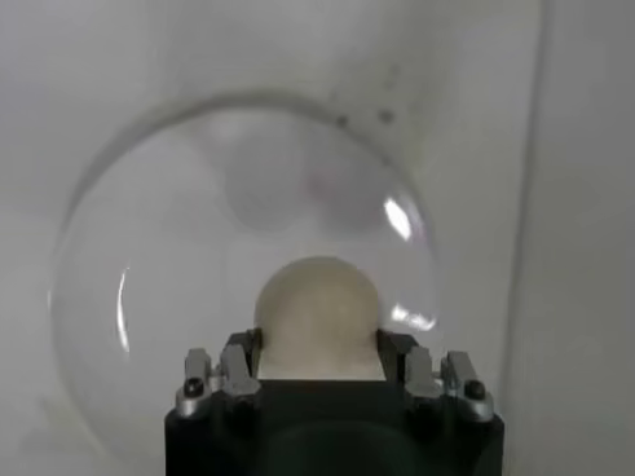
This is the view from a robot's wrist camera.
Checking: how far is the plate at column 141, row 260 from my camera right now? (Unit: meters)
It's roughly 0.303 m from the lens.

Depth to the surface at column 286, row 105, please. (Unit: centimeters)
Somewhere near 31.2 cm.

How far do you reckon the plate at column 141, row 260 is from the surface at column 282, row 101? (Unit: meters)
The distance is about 0.154 m.

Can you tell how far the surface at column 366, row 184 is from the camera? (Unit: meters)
The surface at column 366, row 184 sits about 0.338 m away.

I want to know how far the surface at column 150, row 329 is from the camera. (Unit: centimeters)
The depth is 31.1 cm.

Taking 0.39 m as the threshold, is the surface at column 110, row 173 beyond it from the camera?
no

